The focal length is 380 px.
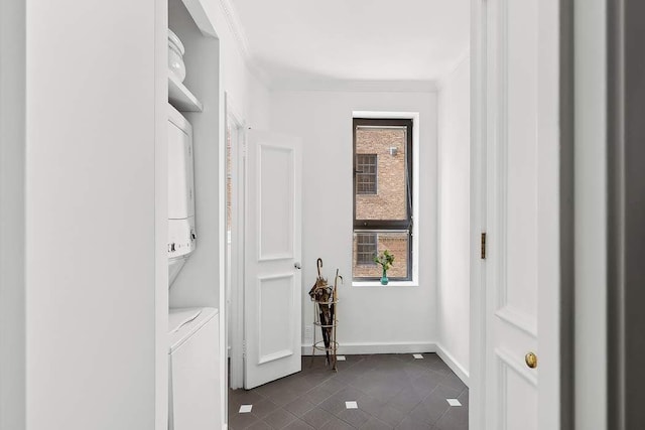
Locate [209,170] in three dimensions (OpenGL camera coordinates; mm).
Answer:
(-599, 234, -2020)

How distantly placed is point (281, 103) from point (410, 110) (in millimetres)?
1283

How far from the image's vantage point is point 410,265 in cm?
400

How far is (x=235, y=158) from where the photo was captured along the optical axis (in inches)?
119

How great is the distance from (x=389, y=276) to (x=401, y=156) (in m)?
1.27

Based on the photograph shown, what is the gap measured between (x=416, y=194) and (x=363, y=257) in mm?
853

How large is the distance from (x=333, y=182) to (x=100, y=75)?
9.90 ft

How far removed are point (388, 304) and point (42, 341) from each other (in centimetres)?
344

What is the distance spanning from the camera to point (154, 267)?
3.55 feet

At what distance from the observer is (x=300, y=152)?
3.33 metres

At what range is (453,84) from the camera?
3.40m

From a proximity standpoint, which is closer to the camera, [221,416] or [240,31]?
[221,416]

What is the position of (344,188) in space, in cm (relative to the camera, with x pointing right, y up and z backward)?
(21, 26, -377)

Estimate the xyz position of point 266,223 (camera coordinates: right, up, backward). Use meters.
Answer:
(-0.46, -0.07, -3.12)

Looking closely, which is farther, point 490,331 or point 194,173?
point 194,173

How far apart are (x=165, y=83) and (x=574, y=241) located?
115 centimetres

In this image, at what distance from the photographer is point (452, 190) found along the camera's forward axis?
11.2 ft

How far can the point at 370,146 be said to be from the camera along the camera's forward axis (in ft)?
13.3

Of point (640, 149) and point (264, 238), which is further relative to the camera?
point (264, 238)

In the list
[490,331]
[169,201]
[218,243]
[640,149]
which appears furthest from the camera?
[218,243]

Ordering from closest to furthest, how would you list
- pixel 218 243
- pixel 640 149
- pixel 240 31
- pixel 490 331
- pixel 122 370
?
1. pixel 640 149
2. pixel 122 370
3. pixel 490 331
4. pixel 218 243
5. pixel 240 31

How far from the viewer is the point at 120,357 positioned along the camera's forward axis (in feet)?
2.94

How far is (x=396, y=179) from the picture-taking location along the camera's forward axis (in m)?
4.05
